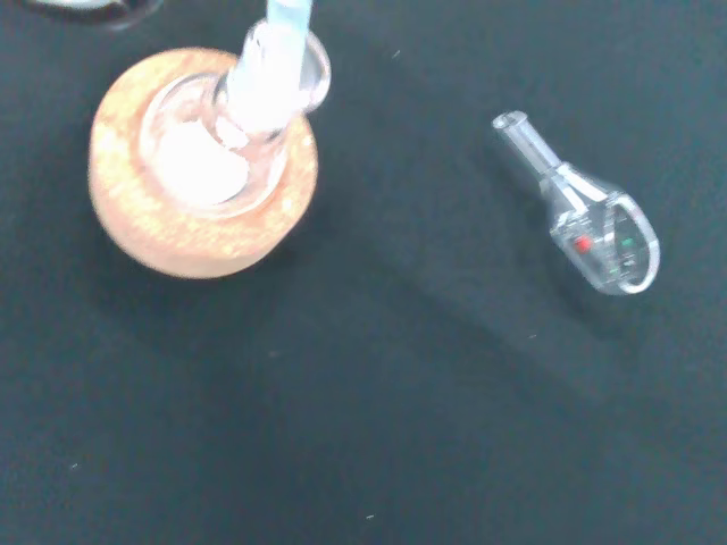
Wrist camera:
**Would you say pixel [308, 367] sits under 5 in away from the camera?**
nope

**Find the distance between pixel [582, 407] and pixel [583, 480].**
1.3 in

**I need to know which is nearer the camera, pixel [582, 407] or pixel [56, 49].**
pixel [56, 49]

